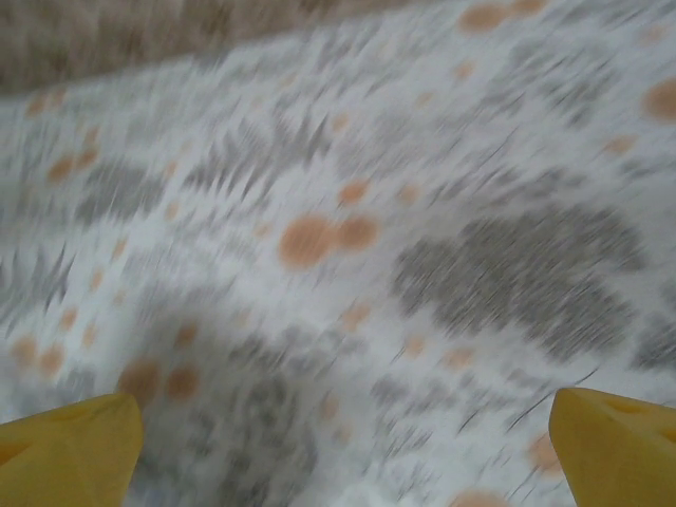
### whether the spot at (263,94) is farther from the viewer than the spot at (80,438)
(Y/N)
Y

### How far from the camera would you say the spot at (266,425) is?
Roughly 273 mm from the viewpoint.

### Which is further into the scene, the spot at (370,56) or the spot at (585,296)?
The spot at (370,56) sits farther back.

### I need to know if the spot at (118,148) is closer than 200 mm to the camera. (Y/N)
N

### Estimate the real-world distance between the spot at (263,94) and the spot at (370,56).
Around 117 mm, point to point.

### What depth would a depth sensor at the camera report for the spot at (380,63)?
About 396 mm.

